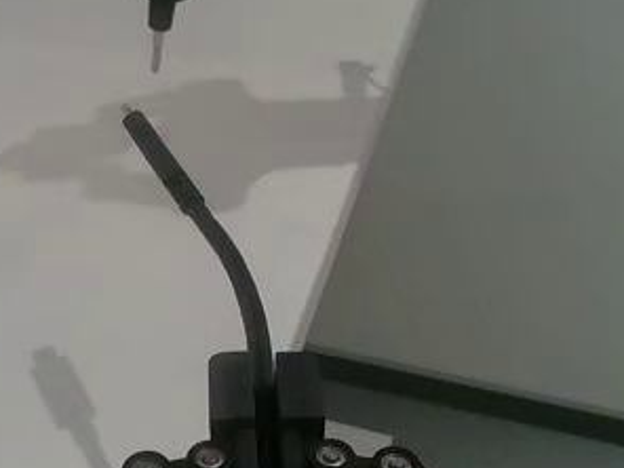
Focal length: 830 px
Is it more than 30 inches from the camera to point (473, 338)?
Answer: yes
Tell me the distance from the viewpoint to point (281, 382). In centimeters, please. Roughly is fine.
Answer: approx. 16 centimeters
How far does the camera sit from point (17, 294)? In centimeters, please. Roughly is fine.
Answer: approx. 32 centimeters
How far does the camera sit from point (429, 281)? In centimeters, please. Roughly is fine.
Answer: approx. 114 centimeters
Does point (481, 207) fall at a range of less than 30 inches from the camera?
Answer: no
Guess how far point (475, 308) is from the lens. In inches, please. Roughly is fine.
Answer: approx. 45 inches
